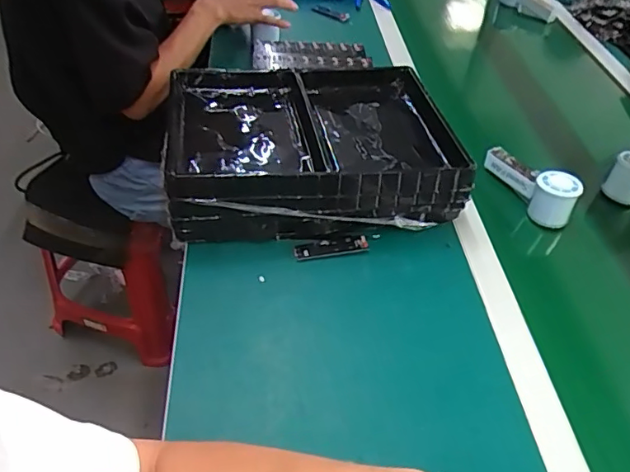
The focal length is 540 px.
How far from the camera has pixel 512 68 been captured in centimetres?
142.6

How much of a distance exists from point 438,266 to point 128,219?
0.70 meters

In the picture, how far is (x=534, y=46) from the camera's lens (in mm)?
1331

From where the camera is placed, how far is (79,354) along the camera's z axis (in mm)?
1394

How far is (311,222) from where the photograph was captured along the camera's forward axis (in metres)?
0.67

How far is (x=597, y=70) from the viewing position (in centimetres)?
131.5

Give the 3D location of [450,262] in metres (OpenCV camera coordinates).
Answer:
(0.174, 0.034, 0.688)

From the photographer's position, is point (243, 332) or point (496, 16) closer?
point (243, 332)

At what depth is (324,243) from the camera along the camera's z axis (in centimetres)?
68.1

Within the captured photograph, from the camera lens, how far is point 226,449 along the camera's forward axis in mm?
370

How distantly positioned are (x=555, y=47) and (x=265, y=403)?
1.18m

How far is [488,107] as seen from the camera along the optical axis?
1618 mm

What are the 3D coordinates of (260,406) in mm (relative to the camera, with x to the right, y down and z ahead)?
(-53, 168, 529)

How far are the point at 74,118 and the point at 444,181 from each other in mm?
690

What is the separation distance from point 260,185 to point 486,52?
3.596ft

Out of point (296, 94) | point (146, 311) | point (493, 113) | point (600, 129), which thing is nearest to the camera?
point (296, 94)

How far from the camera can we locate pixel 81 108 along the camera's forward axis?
94.3cm

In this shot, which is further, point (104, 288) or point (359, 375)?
point (104, 288)

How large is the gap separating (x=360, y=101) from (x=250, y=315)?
0.40 m

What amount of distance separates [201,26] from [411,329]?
756 mm

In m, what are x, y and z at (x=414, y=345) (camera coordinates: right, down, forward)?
(0.110, 0.121, 0.595)

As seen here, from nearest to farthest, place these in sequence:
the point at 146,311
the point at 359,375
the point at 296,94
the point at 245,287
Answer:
the point at 359,375 < the point at 245,287 < the point at 296,94 < the point at 146,311

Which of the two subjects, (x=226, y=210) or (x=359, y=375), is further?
(x=226, y=210)
